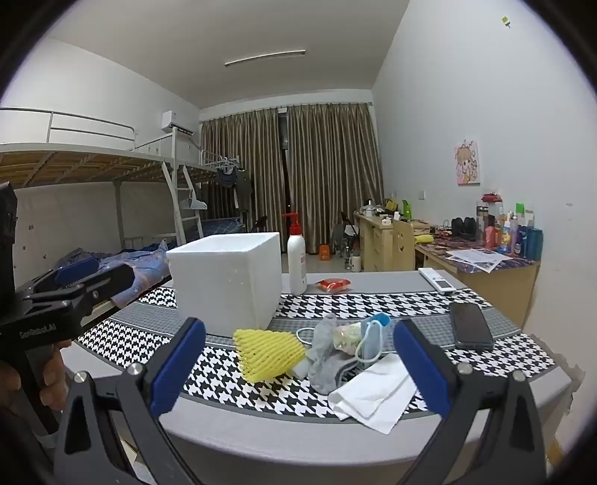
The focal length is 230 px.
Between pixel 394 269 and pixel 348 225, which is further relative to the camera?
pixel 348 225

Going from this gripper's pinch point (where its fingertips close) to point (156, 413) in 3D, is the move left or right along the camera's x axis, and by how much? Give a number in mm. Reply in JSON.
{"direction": "left", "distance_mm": 50}

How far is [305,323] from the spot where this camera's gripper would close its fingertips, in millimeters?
316

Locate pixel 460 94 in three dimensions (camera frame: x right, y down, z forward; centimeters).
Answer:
(116.1, -115.1, 101.7)

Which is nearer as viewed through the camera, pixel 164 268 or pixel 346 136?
pixel 164 268

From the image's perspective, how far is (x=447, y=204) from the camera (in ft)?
5.248

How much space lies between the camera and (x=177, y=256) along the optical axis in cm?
36.0

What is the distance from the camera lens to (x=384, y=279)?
2.048ft

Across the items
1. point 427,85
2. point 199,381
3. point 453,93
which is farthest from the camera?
point 427,85

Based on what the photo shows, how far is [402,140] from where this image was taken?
2.437 m

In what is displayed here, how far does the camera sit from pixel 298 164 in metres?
3.813

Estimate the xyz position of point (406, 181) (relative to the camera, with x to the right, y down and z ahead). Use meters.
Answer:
(1.357, -0.917, 2.551)

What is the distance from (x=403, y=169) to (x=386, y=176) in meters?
0.794

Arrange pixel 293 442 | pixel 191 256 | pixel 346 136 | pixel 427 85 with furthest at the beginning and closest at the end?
pixel 346 136
pixel 427 85
pixel 191 256
pixel 293 442

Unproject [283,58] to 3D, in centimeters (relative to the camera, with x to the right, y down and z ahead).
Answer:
(-23.1, -286.0, 241.9)

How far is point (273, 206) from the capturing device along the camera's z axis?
13.246ft

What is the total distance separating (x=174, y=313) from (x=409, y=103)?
2.862 m

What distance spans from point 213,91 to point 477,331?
458.3 centimetres

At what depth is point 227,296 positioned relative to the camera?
0.358 meters

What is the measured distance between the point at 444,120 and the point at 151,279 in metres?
2.617

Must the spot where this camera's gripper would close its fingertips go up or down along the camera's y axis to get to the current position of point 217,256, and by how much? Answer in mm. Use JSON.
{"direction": "up", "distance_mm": 33}

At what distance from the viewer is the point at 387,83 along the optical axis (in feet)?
8.180

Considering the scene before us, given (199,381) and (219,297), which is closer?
(199,381)

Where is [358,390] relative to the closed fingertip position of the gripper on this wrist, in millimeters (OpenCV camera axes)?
(68, 119, 95)

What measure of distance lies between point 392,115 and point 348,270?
2325 mm

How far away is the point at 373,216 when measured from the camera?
2766mm

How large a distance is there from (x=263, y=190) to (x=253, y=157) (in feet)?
2.149
